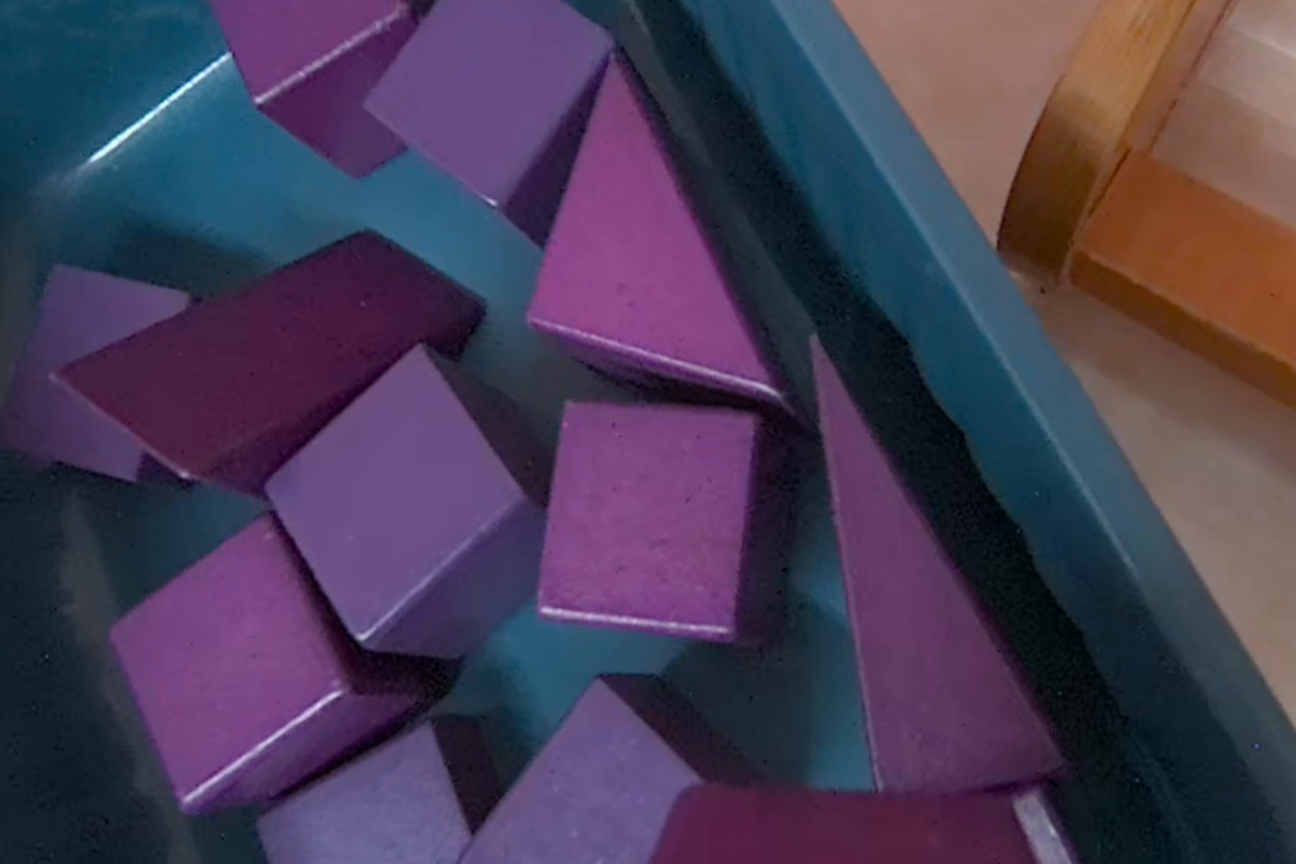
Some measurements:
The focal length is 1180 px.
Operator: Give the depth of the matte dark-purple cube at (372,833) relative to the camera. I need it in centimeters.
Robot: 16.9 centimeters
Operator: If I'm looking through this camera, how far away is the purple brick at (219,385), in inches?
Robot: 6.9 inches
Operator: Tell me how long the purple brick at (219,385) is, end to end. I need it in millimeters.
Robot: 54 millimeters
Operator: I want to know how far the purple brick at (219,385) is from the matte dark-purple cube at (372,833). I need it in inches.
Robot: 2.6 inches
